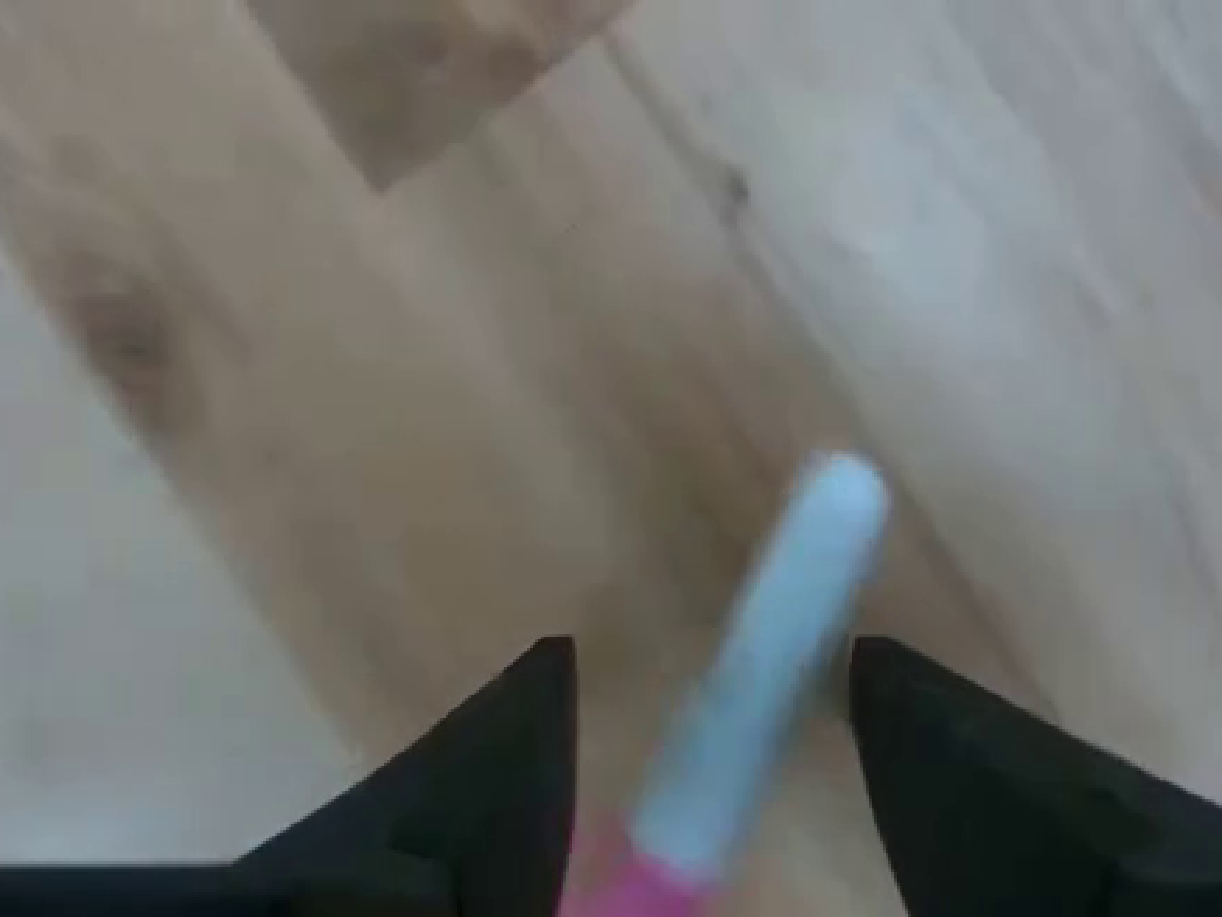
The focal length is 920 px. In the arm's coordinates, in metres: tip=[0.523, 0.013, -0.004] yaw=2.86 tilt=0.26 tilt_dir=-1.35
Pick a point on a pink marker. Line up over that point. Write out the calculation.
Pink marker: at (744, 699)
Spot straight below the gripper: (717, 662)
Offset right in the image: about 0.003 m
Offset up in the image: about -0.004 m
Image right, in the arm's axes = (cos(yaw), sin(yaw)) = (cos(2.86), sin(2.86)) = (-0.961, 0.278)
Image up, in the arm's axes = (-sin(yaw), cos(yaw)) = (-0.278, -0.961)
Move = offset right * image right + offset up * image up = 0.003 * (-0.961, 0.278) + (-0.004) * (-0.278, -0.961) = (-0.002, 0.005) m
Target = tip + move = (0.523, 0.013) + (-0.002, 0.005) = (0.521, 0.018) m
Distance to move = sqrt((-0.002)^2 + 0.005^2) = 0.005 m
Lined up before the move (within 0.02 m)? 0.005 < 0.02, so yes
